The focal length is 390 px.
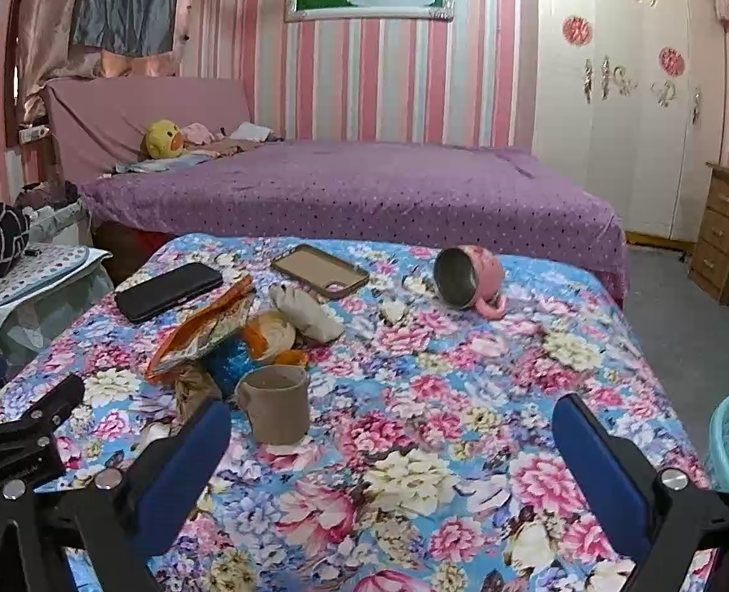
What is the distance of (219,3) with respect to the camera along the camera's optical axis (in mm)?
2298

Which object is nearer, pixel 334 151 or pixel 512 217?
pixel 512 217

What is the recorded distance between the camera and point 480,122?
2706 millimetres

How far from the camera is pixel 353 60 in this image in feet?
8.718

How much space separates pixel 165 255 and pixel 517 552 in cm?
64.9

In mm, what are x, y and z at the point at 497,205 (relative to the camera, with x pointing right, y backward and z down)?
(389, -1084, -267)

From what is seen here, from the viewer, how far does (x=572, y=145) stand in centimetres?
210.5

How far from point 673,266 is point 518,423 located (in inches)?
97.57

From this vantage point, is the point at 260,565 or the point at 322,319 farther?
the point at 322,319

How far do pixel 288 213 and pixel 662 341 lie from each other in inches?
59.05

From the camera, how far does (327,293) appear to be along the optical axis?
0.507m

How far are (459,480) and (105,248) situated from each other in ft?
5.478

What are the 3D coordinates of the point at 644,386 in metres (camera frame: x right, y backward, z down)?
(0.284, -0.317, 0.096)

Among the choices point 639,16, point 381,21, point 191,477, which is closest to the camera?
point 191,477

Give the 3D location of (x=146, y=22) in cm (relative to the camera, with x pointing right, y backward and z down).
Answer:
(-121.8, -148.0, -145.4)

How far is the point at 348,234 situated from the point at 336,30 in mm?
2350

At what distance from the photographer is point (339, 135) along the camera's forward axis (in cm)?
295.3

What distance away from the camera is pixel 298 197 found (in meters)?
1.177

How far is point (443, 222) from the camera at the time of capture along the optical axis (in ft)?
3.660

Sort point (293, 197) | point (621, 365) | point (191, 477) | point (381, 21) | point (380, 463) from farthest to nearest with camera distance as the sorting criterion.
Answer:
1. point (381, 21)
2. point (293, 197)
3. point (621, 365)
4. point (380, 463)
5. point (191, 477)

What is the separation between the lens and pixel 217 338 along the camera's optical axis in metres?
0.303

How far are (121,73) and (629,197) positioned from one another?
3.227 metres

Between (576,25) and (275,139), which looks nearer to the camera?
(576,25)
